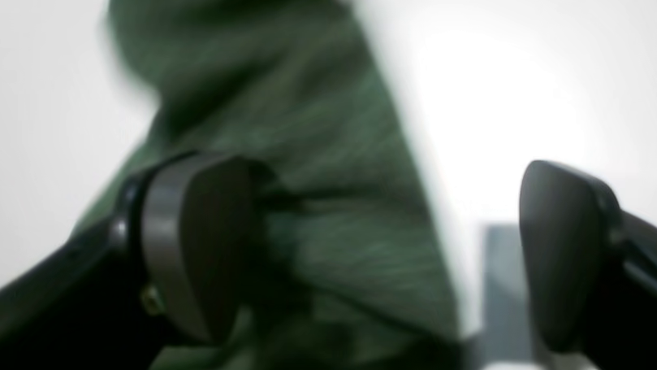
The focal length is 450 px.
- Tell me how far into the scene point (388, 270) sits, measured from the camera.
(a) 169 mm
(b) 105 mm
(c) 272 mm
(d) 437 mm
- (b) 105 mm
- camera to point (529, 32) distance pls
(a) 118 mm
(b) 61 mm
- (a) 118 mm
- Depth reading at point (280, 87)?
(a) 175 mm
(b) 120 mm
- (b) 120 mm
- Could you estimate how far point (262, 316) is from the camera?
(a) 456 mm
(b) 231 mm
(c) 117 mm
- (c) 117 mm
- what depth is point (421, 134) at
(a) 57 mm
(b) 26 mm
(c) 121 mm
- (c) 121 mm
